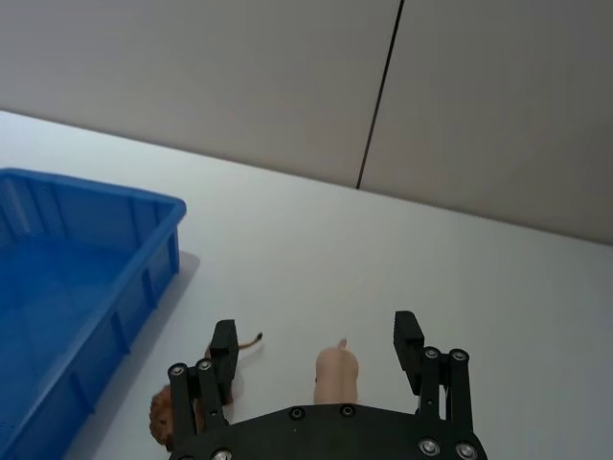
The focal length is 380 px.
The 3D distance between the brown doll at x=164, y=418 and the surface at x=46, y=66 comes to 55.7 cm.
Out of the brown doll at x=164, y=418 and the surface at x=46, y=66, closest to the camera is the brown doll at x=164, y=418.
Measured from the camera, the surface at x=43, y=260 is 34.5 cm away.
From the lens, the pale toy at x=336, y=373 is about 24.4 cm away.
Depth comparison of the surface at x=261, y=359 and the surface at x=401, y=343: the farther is the surface at x=261, y=359.
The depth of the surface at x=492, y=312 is 37.1 cm.
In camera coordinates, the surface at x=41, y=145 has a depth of 51.5 cm.
